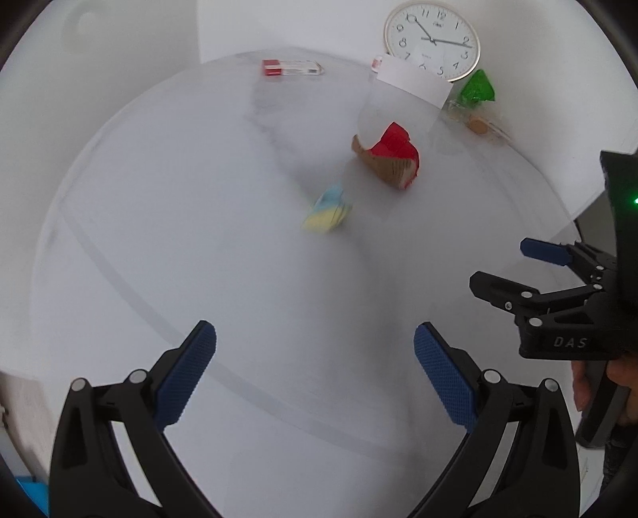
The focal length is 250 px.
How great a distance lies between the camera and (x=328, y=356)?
197 millimetres

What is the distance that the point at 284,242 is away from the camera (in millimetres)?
242

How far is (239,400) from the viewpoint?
0.556 feet

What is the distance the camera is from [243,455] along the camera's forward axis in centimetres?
14.6

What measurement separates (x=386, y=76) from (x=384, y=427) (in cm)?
71.1

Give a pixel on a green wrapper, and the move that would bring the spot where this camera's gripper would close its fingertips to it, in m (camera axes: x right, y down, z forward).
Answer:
(476, 87), offset (0.434, -0.495, 0.293)

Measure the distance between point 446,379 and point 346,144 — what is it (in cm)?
33.7

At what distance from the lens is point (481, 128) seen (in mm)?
440

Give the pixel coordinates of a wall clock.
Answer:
(433, 38)

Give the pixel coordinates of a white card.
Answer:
(412, 81)

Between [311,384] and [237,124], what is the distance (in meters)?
0.368

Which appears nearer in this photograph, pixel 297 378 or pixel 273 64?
pixel 297 378

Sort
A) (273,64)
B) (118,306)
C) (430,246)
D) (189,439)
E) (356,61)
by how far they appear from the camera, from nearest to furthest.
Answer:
(189,439) → (118,306) → (430,246) → (273,64) → (356,61)

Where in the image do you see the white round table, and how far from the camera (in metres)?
(199,255), 0.224 metres

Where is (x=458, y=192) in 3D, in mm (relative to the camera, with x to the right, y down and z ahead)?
(222, -103, 323)

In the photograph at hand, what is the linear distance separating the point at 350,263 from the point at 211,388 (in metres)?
0.174

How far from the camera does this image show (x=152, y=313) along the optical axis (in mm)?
190

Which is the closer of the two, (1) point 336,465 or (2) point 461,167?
(1) point 336,465

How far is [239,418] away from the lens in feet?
0.531

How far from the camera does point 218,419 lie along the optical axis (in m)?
0.158

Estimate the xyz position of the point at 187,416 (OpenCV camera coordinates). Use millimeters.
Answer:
(-108, 133, 154)
